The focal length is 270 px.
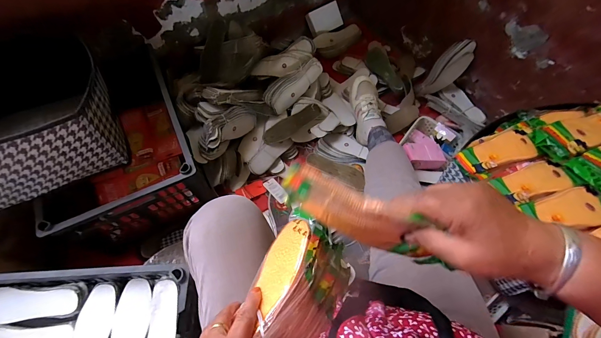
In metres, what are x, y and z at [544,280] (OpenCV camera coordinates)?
(0.194, 0.089, 0.219)

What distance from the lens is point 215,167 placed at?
857 mm

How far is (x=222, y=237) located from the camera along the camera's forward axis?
1.275 feet

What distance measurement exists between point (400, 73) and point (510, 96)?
0.39 m

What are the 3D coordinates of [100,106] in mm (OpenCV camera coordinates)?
(-405, -127, 555)

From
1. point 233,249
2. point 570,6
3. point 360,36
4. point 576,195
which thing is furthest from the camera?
point 360,36

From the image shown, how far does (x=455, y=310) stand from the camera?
470 millimetres

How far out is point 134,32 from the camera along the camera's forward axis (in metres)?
0.82

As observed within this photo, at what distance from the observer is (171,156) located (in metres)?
0.88

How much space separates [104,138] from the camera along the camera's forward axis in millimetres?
567

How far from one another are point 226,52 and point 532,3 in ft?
3.08

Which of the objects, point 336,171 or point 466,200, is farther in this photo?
point 336,171

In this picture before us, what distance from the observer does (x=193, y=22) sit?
0.94 metres

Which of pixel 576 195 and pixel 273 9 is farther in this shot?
pixel 273 9

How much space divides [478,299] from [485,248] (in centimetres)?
33.0

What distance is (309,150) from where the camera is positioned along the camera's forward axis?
0.97 metres

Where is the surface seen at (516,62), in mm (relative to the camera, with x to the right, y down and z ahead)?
(698, -345, 890)

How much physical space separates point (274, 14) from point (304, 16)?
175 mm

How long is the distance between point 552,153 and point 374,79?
0.64 m

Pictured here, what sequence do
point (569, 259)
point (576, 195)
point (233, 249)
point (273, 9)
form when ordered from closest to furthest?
point (569, 259) → point (233, 249) → point (576, 195) → point (273, 9)

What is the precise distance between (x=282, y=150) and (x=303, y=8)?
2.278 feet

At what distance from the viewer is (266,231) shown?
45.2 centimetres
